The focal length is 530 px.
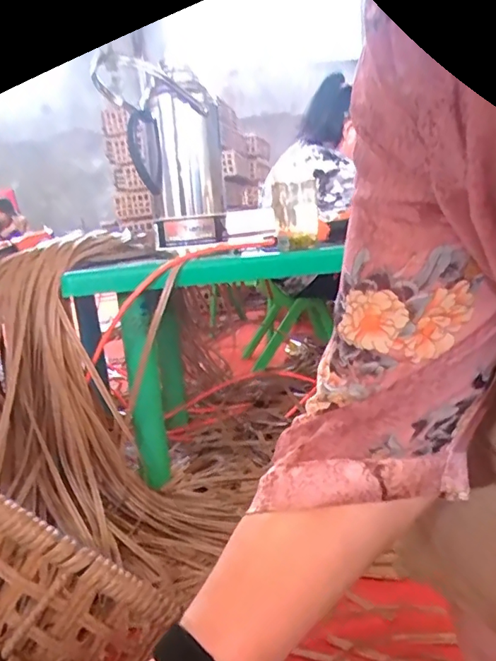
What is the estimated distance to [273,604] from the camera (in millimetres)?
287

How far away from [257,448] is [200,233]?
506mm

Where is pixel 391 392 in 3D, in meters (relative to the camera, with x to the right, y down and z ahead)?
(0.077, 0.033, 0.284)

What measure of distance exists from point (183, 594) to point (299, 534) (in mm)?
607

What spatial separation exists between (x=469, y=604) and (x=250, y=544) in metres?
0.209

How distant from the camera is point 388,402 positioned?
0.944 feet

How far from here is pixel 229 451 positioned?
1.268 m

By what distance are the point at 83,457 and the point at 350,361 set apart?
2.682 ft

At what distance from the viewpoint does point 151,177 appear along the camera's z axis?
3.539ft

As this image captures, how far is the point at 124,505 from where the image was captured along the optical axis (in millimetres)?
932

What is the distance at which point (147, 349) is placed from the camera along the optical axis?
92.9 centimetres

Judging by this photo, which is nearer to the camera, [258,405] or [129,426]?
[129,426]

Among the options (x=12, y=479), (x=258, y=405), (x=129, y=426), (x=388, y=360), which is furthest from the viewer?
(x=258, y=405)

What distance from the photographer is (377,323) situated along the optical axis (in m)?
0.272

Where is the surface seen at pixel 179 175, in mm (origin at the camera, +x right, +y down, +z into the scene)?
(-140, -318, 1087)

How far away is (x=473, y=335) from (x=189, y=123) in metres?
0.927

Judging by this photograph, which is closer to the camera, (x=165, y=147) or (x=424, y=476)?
(x=424, y=476)

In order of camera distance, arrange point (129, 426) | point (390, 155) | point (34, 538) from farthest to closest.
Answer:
point (129, 426) > point (34, 538) > point (390, 155)

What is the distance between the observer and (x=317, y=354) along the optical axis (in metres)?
2.103

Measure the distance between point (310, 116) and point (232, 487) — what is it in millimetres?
1218

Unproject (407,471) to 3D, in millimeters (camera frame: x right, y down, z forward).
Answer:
(90, 80, 301)

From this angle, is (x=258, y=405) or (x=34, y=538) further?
(x=258, y=405)

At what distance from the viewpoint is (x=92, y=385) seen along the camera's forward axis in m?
0.934
